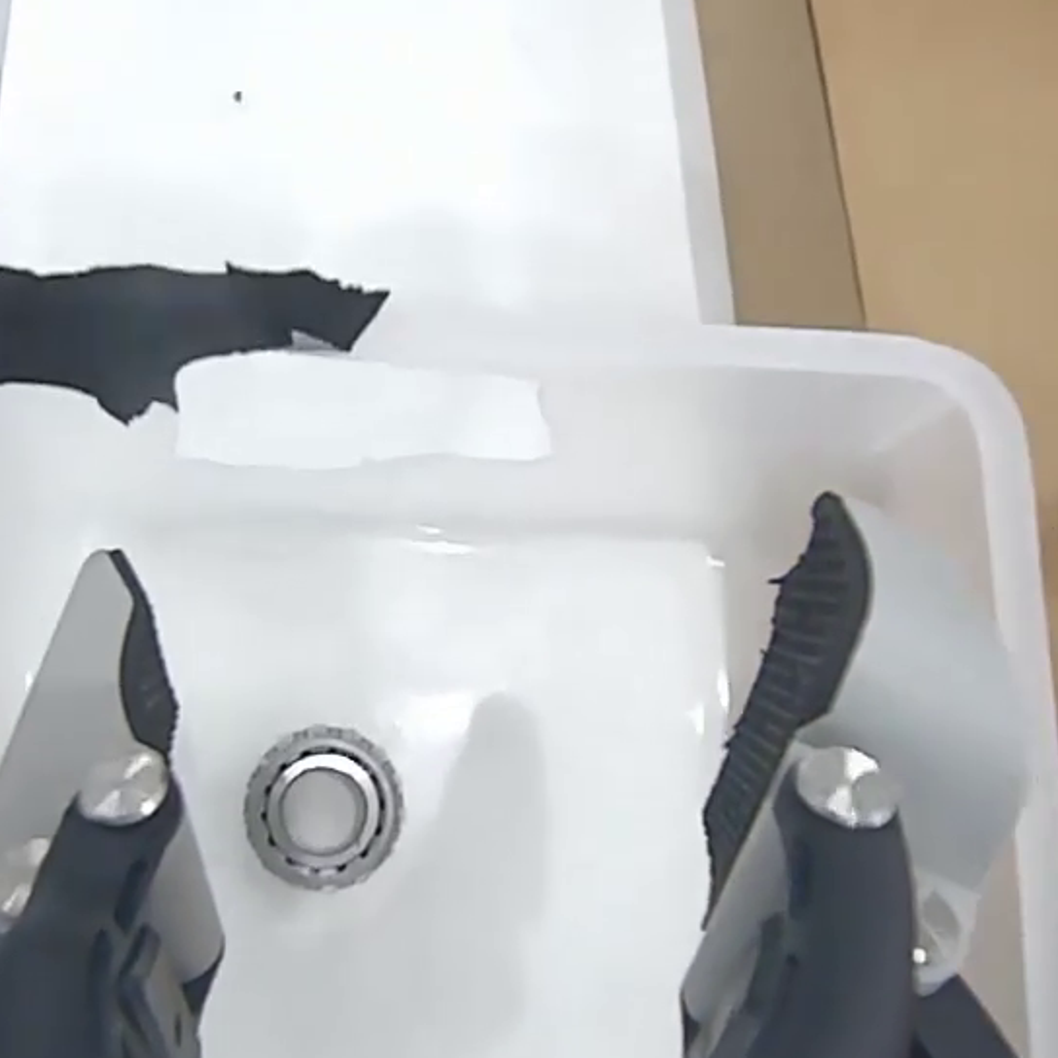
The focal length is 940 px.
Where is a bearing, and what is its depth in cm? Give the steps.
Location: (319, 810)
Endpoints: (322, 726), (322, 889)
Apparent size = 889 − 726 = 163 px
True size ≈ 3.7 cm
Distance from the camera = focal length × true size / apparent size = 940 × 3.7 / 163 = 21.3 cm
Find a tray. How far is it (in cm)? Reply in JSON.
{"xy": [596, 347], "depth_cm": 15.9}
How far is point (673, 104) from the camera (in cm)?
28.4
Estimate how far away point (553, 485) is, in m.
0.22
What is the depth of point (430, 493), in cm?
23.4
